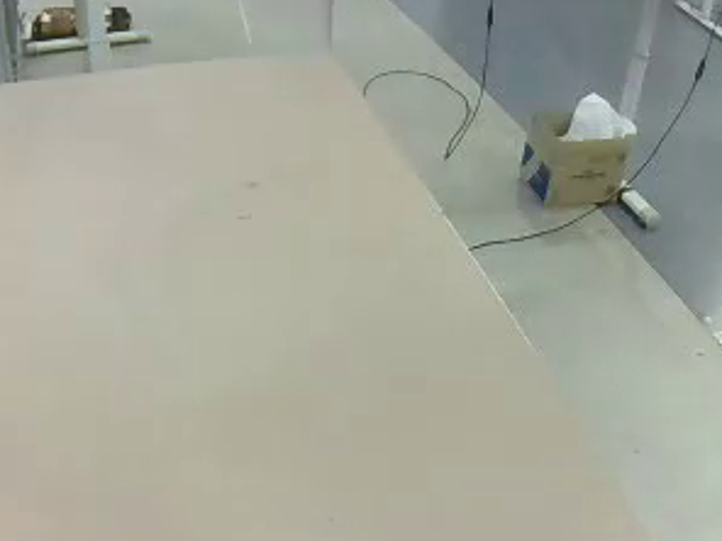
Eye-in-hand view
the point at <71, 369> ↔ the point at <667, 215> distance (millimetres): 2313
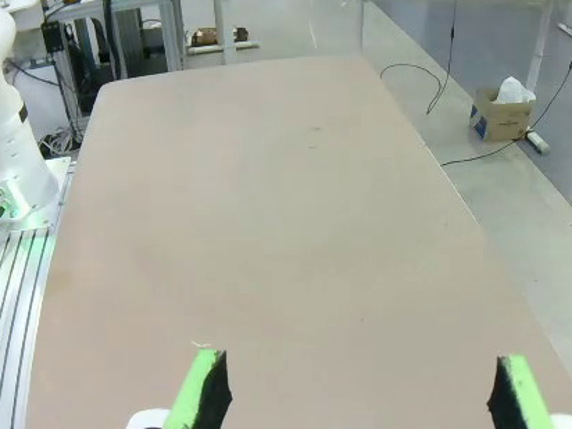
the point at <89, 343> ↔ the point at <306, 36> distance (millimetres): 3280
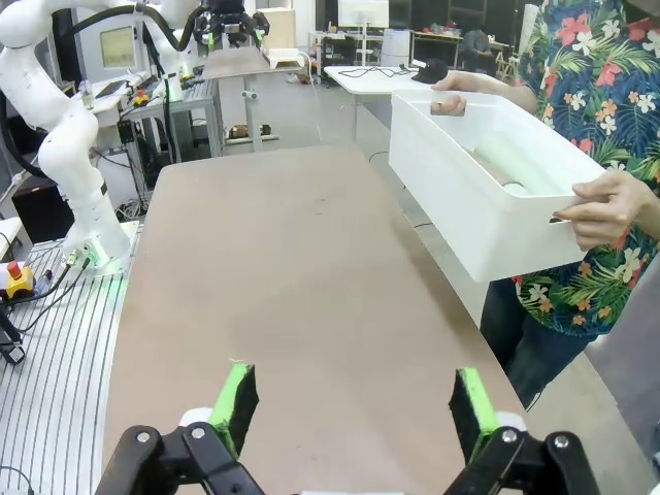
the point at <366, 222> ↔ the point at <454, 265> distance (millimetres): 1377
